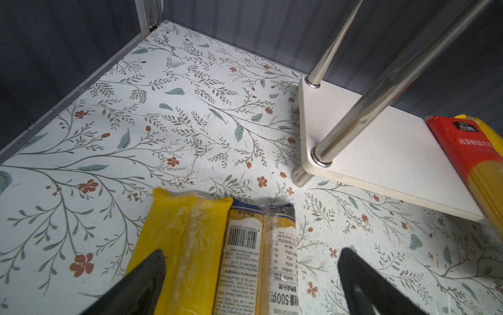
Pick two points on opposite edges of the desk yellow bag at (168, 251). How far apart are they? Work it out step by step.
Real size ≈ 8.0 cm
Edges: (136, 245), (219, 261)
Size in pixels = √((219 - 136)² + (261 - 245)²) = 85 px
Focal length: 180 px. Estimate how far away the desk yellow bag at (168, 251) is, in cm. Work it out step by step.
Distance = focal length × real size / size in pixels = 180 × 8.0 / 85 = 16.9 cm
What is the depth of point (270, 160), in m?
0.288
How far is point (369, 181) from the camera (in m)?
0.231
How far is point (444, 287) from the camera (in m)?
0.255
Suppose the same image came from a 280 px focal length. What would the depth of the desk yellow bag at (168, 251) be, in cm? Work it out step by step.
Distance = focal length × real size / size in pixels = 280 × 8.0 / 85 = 26.4 cm
